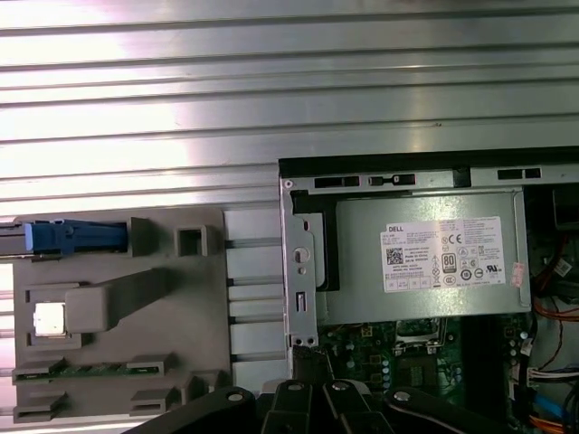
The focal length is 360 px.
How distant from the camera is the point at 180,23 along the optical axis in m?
0.382

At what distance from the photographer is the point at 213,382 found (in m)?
0.350

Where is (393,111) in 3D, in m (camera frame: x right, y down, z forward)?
(0.113, -0.118, 0.386)

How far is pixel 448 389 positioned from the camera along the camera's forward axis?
0.357m

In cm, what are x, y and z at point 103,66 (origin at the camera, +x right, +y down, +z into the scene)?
(-19.9, -16.5, 37.9)

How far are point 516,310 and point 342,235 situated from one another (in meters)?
0.119

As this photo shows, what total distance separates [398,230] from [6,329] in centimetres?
40.4

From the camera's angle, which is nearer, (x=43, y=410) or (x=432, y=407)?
(x=432, y=407)

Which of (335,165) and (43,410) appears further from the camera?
(43,410)

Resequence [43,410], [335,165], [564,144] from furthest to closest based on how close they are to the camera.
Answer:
[564,144] → [43,410] → [335,165]

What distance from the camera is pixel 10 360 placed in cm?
36.6

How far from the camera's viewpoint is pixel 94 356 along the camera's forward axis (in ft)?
1.187

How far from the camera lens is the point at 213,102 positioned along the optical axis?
1.248 ft

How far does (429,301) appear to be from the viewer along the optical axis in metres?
0.221

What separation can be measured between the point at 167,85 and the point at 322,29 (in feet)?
0.582

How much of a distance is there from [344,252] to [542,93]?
1.109ft

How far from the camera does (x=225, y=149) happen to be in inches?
14.93

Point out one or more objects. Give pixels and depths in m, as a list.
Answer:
- power supply [362,272]: 0.220 m
